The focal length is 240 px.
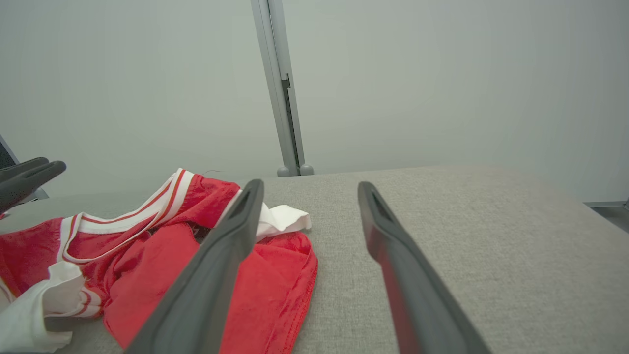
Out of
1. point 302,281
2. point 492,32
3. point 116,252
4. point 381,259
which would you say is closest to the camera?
point 381,259

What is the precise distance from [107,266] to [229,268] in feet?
0.790

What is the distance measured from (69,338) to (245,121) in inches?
21.76

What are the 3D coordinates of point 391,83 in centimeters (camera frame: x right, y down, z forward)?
(19.4, -22.1, 58.6)

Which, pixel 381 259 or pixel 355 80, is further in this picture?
pixel 355 80

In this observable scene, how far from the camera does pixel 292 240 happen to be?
0.847 feet

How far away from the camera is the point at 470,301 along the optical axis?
0.617ft

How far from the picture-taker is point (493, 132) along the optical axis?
0.617m

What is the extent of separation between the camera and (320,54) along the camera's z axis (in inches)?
22.40

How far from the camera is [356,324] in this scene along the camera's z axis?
0.184 metres

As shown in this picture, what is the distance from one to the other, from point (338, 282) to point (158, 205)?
192 mm

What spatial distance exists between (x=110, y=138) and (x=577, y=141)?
1338 millimetres

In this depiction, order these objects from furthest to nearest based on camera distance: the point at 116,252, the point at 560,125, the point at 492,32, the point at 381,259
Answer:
1. the point at 560,125
2. the point at 492,32
3. the point at 116,252
4. the point at 381,259

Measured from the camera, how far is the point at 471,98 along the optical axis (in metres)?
0.582

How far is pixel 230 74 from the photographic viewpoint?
1.986 ft

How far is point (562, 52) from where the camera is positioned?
513 millimetres

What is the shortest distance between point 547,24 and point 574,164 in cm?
40.1

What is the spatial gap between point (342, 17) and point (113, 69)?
609mm

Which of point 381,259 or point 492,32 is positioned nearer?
point 381,259

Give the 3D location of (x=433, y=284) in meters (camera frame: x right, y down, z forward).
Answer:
(0.032, 0.029, 0.063)

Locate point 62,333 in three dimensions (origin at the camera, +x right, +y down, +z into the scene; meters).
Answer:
(-0.219, 0.140, 0.194)

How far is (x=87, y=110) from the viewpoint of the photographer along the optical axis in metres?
0.685

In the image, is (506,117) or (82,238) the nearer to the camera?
(82,238)
